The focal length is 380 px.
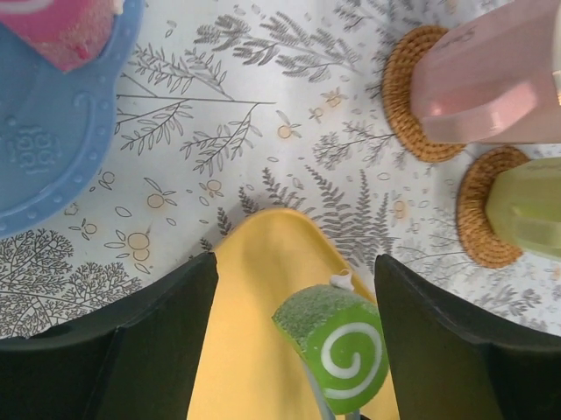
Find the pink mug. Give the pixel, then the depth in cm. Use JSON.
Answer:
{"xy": [525, 69], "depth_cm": 16.5}

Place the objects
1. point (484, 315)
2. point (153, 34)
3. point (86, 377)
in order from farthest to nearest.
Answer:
1. point (153, 34)
2. point (484, 315)
3. point (86, 377)

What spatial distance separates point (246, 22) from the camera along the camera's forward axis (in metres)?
0.223

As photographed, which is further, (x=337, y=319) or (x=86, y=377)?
(x=337, y=319)

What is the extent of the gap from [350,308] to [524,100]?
12.6 cm

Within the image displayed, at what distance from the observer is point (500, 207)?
0.933ft

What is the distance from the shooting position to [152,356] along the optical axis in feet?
0.293

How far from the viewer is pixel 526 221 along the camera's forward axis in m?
0.225

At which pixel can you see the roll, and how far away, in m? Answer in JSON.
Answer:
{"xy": [340, 346], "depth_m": 0.173}

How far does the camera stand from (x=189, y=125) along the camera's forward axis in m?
0.217

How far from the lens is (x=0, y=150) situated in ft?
0.591

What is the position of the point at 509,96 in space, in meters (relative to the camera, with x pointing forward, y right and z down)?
(0.164, 0.104, -0.051)

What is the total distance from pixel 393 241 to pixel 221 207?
0.134 metres

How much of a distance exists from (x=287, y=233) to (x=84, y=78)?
138 millimetres

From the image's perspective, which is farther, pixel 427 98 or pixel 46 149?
pixel 427 98

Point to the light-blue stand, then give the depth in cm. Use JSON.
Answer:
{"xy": [24, 149], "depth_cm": 18.2}

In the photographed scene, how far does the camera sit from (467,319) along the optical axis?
0.080 metres

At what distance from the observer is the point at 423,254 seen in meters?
0.294

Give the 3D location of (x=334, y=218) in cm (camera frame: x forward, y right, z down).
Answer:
(25.9, 3.8, 0.6)

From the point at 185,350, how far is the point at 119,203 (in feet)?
0.389

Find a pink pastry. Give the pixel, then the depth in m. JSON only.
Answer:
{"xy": [59, 26], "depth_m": 0.150}
